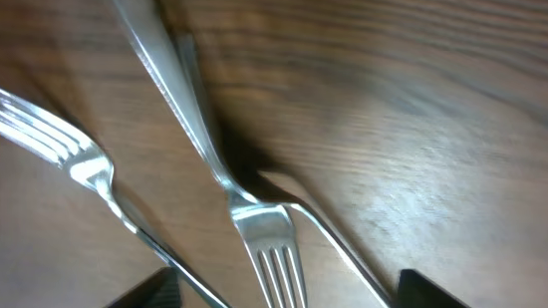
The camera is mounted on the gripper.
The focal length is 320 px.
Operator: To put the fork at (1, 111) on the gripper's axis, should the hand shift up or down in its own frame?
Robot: Up.
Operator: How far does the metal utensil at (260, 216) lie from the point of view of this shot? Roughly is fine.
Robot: 15 cm.
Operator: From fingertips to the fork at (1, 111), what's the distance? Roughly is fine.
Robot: 13 cm.
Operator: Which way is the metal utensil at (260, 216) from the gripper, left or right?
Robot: Left.
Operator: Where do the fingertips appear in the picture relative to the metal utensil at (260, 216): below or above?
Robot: Below.
